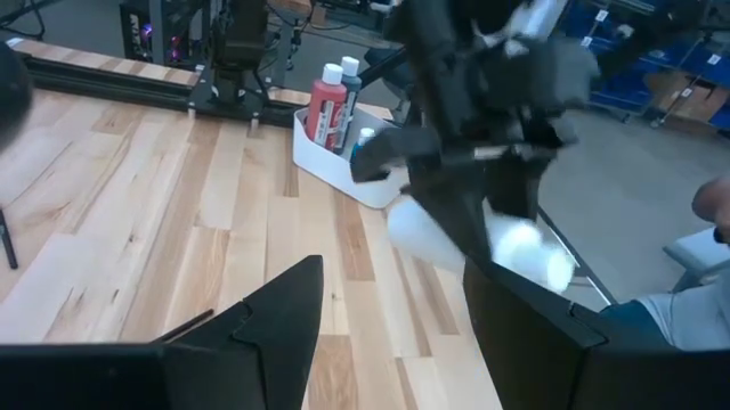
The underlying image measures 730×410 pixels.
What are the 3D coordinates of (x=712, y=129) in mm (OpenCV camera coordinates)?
(4548, -1050, 4818)

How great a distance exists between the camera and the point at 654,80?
14.893 ft

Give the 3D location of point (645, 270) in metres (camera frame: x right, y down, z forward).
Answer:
(1.722, 0.383, 2.265)

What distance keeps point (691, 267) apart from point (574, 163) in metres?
2.86

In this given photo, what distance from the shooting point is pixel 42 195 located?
16.66 inches

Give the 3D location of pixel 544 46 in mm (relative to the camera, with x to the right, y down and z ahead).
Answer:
(100, -92, 206)

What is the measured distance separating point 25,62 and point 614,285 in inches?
99.66

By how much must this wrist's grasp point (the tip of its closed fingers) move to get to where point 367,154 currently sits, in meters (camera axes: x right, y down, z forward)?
(-0.010, -0.052, 0.112)

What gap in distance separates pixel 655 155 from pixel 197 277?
530.4cm

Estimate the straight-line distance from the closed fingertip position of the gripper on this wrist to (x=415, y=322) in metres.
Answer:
0.33

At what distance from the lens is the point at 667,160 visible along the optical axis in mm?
4287

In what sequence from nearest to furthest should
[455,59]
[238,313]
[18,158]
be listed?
[238,313]
[455,59]
[18,158]

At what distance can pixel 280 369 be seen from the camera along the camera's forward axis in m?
0.07

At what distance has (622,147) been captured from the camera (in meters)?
4.19

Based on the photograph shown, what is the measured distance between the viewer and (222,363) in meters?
0.04

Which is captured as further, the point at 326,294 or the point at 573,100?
the point at 326,294

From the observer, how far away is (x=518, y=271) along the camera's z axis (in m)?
0.23

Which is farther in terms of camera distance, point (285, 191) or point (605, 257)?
point (605, 257)

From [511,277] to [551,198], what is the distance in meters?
2.94

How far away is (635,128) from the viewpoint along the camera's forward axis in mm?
5050

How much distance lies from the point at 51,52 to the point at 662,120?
619.7 centimetres

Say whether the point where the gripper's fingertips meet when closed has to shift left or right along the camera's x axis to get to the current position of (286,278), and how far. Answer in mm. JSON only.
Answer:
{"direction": "left", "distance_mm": 29}

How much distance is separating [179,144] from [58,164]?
6.07 inches

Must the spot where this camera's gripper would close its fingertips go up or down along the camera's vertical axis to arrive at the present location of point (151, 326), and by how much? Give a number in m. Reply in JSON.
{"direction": "down", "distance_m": 0.089}

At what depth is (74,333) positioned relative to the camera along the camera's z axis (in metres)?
0.31

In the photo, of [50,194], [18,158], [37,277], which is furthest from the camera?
[18,158]
